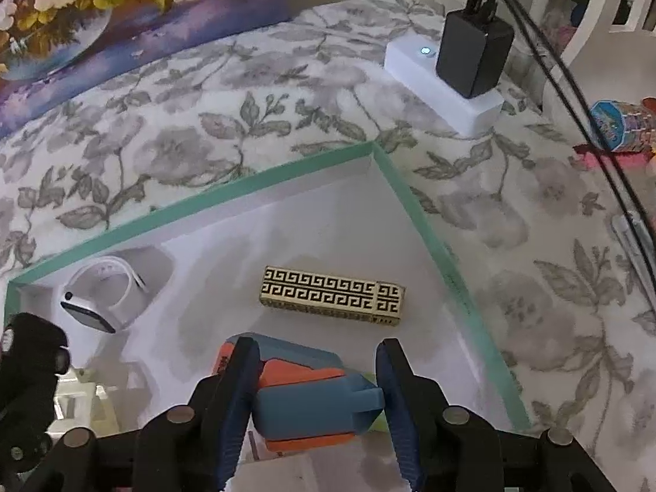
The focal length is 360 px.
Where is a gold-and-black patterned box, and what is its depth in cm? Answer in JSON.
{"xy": [289, 289], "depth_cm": 19.9}
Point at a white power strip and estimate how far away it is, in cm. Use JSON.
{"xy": [409, 54], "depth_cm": 27.9}
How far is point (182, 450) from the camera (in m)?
0.066
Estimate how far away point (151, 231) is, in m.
0.225
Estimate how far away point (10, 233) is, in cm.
25.5
